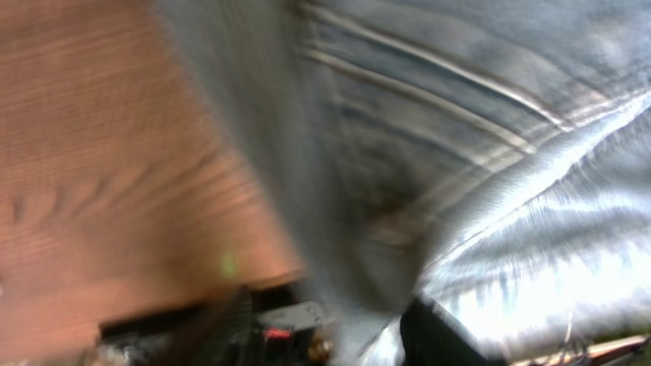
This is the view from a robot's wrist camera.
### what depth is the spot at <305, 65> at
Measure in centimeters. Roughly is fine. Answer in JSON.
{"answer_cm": 17}

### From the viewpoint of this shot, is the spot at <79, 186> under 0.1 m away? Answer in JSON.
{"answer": false}

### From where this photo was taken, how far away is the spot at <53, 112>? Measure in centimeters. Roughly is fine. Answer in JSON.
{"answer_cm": 17}

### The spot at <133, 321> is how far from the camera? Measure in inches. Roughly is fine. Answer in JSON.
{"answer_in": 15}

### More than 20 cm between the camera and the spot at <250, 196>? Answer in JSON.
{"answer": true}

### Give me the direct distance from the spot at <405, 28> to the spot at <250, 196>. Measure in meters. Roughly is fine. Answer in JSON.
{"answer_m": 0.15}

